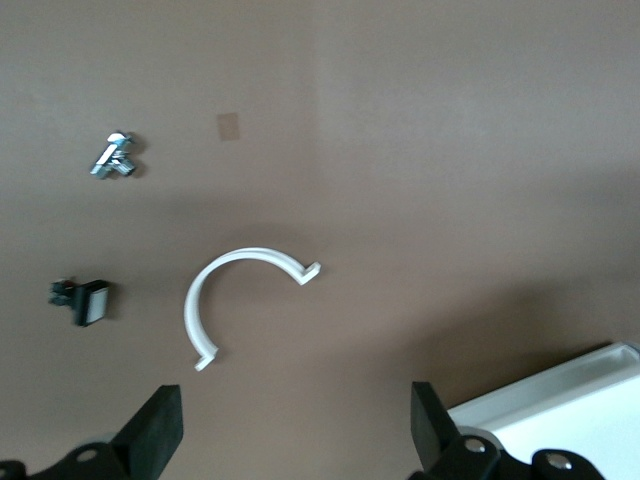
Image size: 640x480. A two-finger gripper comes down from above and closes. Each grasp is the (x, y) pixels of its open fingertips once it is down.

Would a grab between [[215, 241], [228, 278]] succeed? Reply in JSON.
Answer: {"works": true}

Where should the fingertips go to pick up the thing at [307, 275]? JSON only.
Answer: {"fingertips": [[203, 257], [220, 275]]}

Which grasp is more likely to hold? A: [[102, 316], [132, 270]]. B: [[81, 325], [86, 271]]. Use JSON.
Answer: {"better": "B", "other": "finger_hits_object"}

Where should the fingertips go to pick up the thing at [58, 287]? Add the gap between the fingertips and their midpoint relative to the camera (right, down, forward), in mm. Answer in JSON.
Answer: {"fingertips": [[65, 315], [93, 270]], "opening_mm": 73, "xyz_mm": [-298, 60, 469]}

